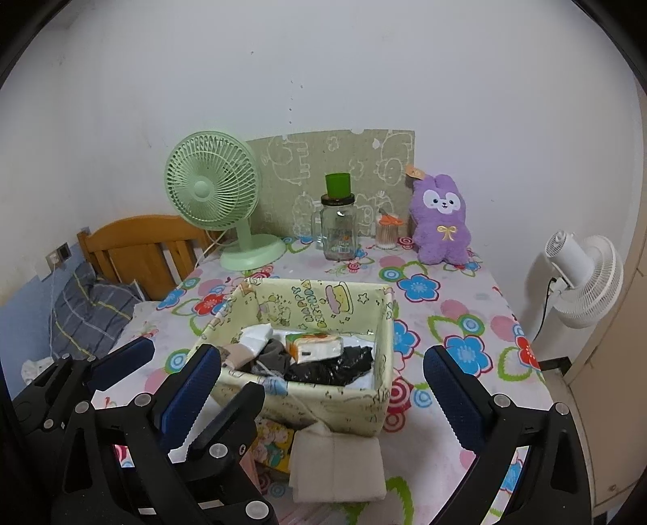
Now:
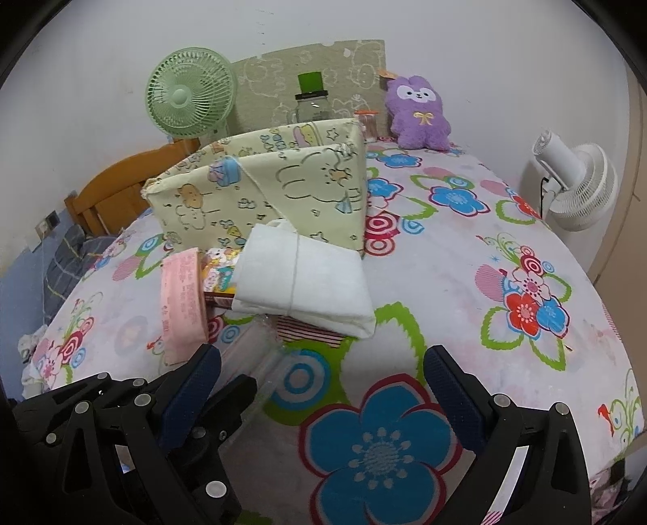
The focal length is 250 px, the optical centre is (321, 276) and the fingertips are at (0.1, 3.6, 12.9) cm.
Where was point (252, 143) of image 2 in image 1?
[283, 291]
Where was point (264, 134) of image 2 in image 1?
[295, 286]
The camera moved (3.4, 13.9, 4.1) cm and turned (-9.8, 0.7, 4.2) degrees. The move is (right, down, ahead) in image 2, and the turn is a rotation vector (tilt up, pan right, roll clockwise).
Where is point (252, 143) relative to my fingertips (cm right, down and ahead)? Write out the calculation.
Same point in image 1: (283, 291)
Lens distortion: too large to triangulate
Depth ≈ 27.5 cm
Right of the camera ≈ -8.8 cm
Down from the camera ≈ -17.0 cm
From the fingertips = (right, down, depth) − fingertips = (-8.8, -17.0, 27.5) − (0.1, 3.6, 12.9) = (-8.9, -20.6, 14.6) cm
If I closed now, would that point be between the fingertips? no
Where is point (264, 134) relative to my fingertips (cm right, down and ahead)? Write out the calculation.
Same point in image 1: (295, 286)
Lens distortion: too large to triangulate
Depth ≈ 26.8 cm
Right of the camera ≈ -7.1 cm
Down from the camera ≈ -17.7 cm
From the fingertips = (right, down, depth) − fingertips = (-7.1, -17.7, 26.8) − (0.1, 3.6, 12.9) = (-7.2, -21.3, 13.9) cm
If I closed now, would that point be between the fingertips? no
